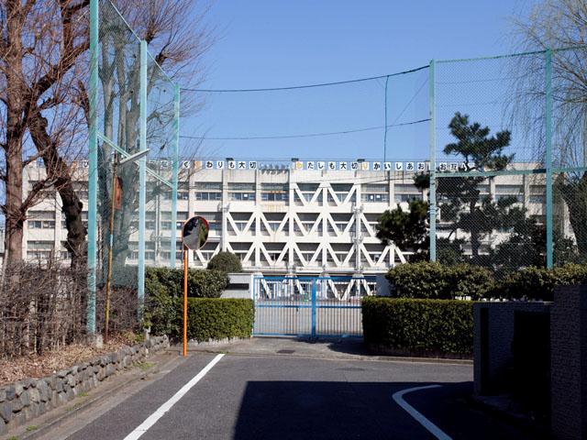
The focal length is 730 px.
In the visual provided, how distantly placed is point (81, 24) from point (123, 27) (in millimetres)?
922

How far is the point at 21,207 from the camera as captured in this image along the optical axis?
14422mm

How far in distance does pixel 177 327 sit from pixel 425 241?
468 inches

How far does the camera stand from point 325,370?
15.2 meters

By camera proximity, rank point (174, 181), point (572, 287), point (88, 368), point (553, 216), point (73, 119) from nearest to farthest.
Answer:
point (572, 287), point (88, 368), point (73, 119), point (553, 216), point (174, 181)

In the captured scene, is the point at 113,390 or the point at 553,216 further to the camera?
the point at 553,216

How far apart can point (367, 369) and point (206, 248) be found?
5645 cm

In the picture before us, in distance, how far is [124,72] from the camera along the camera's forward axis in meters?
16.6

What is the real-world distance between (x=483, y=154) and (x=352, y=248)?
5077 cm

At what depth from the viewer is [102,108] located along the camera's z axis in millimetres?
15039

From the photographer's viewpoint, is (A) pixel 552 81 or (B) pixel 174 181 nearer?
(A) pixel 552 81

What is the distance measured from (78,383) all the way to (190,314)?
880 cm

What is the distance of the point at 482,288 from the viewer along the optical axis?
18391 millimetres

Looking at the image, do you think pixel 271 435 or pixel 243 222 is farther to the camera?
pixel 243 222

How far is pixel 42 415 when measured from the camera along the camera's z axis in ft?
29.7

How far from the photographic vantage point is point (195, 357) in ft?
57.3

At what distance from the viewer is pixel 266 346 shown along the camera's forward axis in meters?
19.8

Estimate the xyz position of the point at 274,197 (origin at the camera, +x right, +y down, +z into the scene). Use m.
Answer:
(-1.80, -2.15, 69.56)

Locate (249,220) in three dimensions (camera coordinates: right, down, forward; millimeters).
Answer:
(-4132, 43, 69062)

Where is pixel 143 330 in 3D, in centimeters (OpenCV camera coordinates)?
(-345, 254, 1673)

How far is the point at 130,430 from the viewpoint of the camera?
28.6 feet

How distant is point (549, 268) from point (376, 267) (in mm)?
51602

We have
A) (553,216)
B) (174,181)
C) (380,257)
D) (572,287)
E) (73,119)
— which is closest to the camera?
(572,287)
